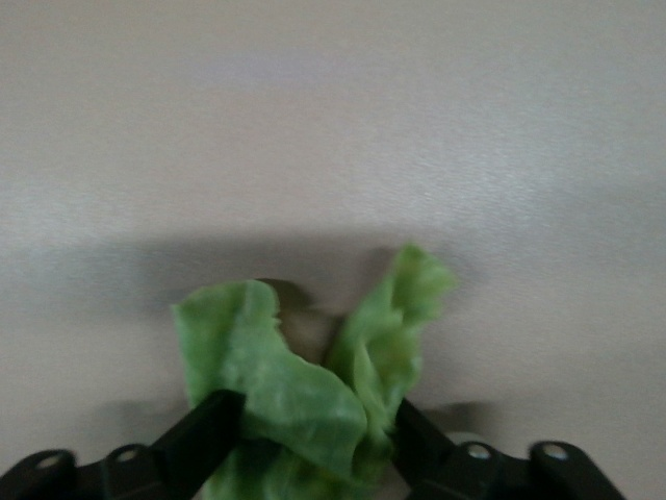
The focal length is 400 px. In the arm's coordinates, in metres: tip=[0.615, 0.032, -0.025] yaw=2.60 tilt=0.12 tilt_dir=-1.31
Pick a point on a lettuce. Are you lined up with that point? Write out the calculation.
Lettuce: pixel (317, 422)
Spot straight below the gripper: (308, 398)
Offset right in the image ≈ 0.010 m
Offset up in the image ≈ 0.013 m (measured in the arm's xy plane; from this camera angle, the point appears below the landing spot)
Image right, in the arm's axes = (cos(yaw), sin(yaw)) = (cos(2.60), sin(2.60)) = (-0.857, 0.516)
Image up, in the arm's axes = (-sin(yaw), cos(yaw)) = (-0.516, -0.857)
Move = offset right · image right + offset up · image up = 0.010 · (-0.857, 0.516) + 0.013 · (-0.516, -0.857) = (-0.015, -0.006) m
New position = tip + move = (0.615, 0.032) + (-0.015, -0.006) = (0.600, 0.026) m
Distance to move = √((-0.015)² + (-0.006)²) = 0.016 m
Lined up (within 0.02 m)? 0.016 < 0.02, so yes
